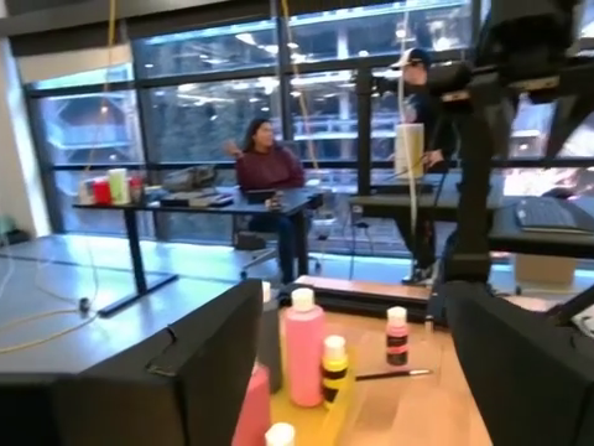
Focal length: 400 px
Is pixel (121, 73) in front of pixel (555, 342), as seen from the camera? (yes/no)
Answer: no
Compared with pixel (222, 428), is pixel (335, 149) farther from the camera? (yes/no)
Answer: yes
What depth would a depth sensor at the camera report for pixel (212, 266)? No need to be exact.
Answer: 3.6 m
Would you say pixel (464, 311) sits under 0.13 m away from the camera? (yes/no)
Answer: yes
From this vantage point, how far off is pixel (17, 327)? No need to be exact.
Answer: 2.7 m
